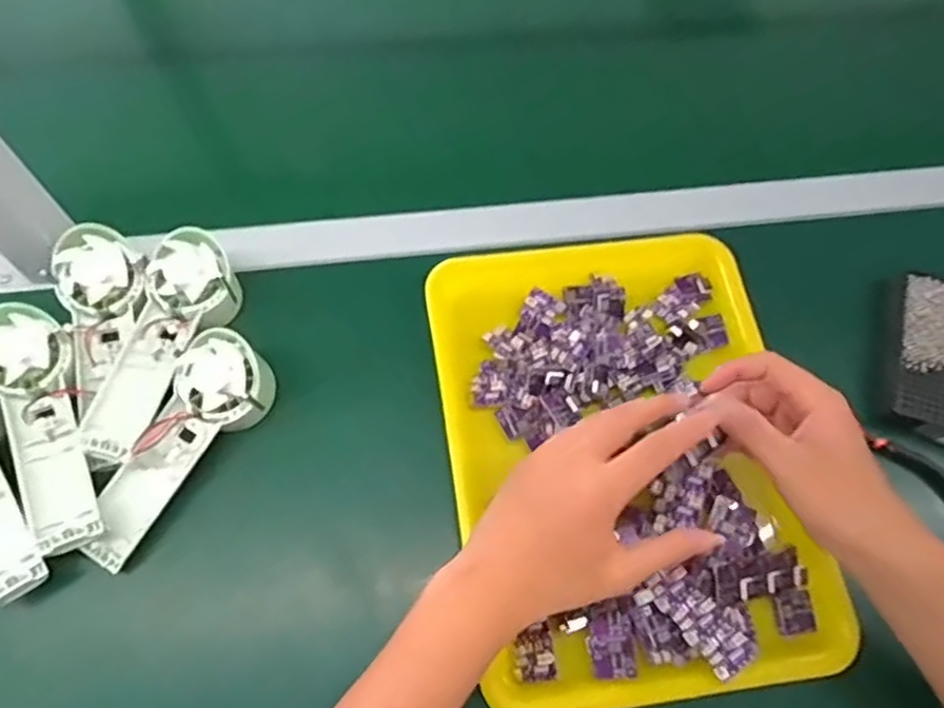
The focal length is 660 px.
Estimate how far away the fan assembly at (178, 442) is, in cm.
45.8
